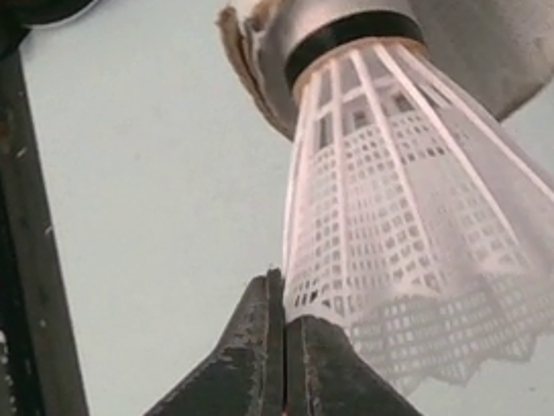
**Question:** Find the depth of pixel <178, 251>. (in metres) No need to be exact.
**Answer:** 0.43 m

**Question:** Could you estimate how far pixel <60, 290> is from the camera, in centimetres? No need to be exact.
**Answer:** 44 cm

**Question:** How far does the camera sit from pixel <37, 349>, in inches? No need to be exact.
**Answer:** 17 in

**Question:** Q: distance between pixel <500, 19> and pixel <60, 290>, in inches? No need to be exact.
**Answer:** 12 in

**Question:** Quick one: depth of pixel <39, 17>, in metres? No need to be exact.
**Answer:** 0.45 m

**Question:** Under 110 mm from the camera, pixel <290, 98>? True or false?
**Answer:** false

